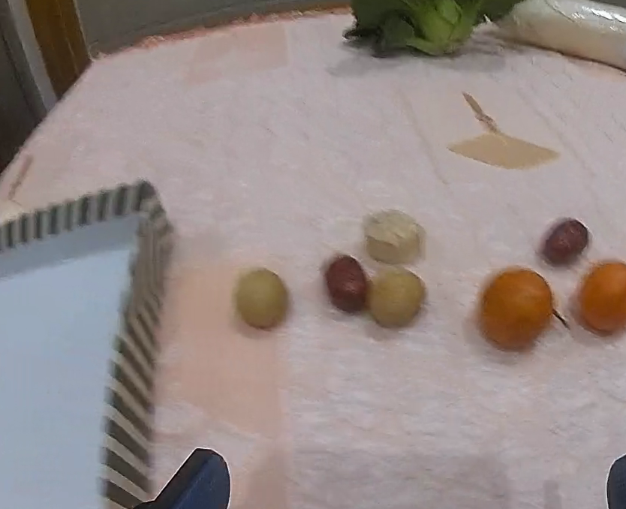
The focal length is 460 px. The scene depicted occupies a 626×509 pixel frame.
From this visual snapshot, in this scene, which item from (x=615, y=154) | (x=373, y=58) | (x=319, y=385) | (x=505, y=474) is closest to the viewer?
(x=505, y=474)

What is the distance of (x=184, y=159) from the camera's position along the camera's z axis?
0.314 meters

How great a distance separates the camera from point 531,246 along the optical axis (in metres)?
0.220

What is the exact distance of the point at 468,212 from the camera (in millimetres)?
242

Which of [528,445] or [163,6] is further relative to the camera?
[163,6]

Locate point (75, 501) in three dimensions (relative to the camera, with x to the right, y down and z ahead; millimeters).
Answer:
(-107, 95, 156)

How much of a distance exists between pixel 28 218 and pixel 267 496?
207 millimetres

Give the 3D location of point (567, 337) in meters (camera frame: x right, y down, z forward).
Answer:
(0.112, 0.034, 0.179)

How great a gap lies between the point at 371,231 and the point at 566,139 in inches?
7.18

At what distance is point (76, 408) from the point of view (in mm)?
187

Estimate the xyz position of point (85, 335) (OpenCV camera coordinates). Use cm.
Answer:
(-11.9, 3.5, 21.5)

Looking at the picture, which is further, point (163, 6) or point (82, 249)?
point (163, 6)

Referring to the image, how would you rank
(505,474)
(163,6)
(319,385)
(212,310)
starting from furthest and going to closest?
1. (163,6)
2. (212,310)
3. (319,385)
4. (505,474)

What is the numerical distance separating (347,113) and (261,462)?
250 millimetres

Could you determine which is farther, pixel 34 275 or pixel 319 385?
pixel 34 275

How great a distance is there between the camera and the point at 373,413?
168mm

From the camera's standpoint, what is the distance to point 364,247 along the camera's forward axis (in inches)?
9.06

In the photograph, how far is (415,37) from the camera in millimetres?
384

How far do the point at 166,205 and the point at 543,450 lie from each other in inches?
9.68

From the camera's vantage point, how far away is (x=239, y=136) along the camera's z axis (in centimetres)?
32.4

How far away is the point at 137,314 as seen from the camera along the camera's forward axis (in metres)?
0.187

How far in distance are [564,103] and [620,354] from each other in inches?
9.65

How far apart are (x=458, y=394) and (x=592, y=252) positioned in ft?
0.381
